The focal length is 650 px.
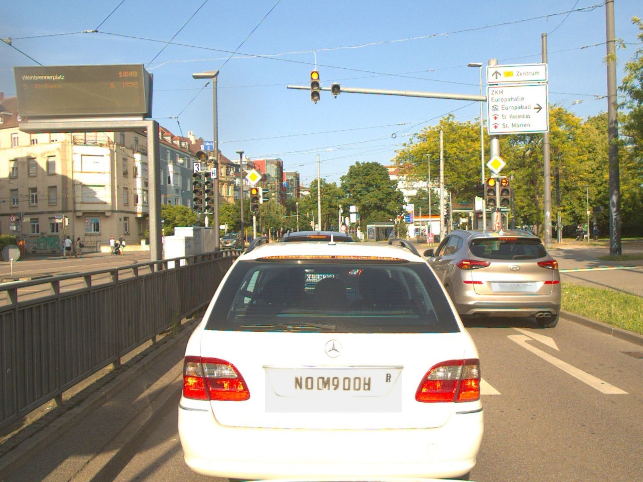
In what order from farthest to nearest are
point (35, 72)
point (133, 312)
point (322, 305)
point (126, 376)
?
point (35, 72) > point (133, 312) > point (126, 376) > point (322, 305)

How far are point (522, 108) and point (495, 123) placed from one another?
882 mm

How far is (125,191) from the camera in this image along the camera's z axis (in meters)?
79.2

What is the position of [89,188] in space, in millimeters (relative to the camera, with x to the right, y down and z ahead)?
(-26346, -5673, 74098)

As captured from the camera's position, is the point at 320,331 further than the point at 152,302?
No

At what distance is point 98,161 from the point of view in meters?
74.6

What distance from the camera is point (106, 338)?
6.05 meters

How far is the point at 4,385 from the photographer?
13.4 feet

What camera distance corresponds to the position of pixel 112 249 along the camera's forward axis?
61.9 m

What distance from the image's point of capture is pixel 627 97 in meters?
22.6

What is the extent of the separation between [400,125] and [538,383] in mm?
24150

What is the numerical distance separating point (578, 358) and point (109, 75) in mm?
6956

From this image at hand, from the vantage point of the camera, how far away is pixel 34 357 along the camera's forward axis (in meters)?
4.49

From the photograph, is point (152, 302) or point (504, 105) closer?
point (152, 302)

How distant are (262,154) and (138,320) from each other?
16260 millimetres

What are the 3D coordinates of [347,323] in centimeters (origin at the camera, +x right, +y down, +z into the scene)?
(13, 40, 330)

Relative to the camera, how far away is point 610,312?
38.4 ft

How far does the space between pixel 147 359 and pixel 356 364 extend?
429cm

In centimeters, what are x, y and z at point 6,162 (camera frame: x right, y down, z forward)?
(-3762, -896, 7814)

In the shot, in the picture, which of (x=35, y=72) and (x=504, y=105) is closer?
(x=35, y=72)

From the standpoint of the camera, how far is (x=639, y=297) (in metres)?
12.6

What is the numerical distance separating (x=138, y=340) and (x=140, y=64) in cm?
330

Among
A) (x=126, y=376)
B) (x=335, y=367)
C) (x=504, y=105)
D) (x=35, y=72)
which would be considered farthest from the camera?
(x=504, y=105)
